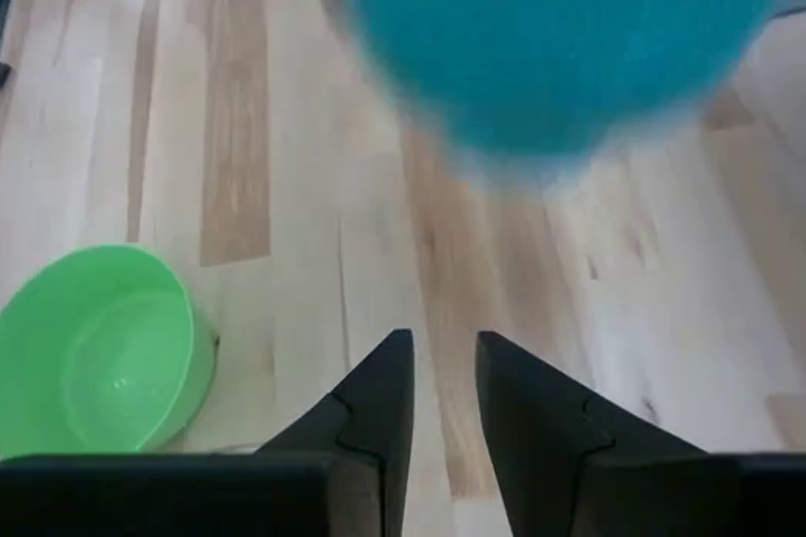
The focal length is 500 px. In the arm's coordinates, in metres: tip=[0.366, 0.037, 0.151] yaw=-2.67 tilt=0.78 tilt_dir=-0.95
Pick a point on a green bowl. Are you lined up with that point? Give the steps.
Green bowl: pixel (86, 353)
Going straight down, the gripper lands at: (462, 424)
Gap right in the picture ≈ -0.217 m
Gap up in the picture ≈ 0.041 m
Picture right, in the arm's axes = (cos(yaw), sin(yaw)) = (cos(-2.67), sin(-2.67)) = (-0.891, -0.454)
Picture up, in the arm's axes = (-sin(yaw), cos(yaw)) = (0.454, -0.891)
Move = gap right × picture right + gap up × picture up = -0.217 × (-0.891, -0.454) + 0.041 × (0.454, -0.891) = (0.212, 0.062) m
Target = tip + move = (0.366, 0.037) + (0.212, 0.062) = (0.578, 0.099) m
Distance to move = √(0.212² + 0.062²) = 0.221 m
Lined up (within 0.02 m)? 0.221 ≥ 0.02, so no
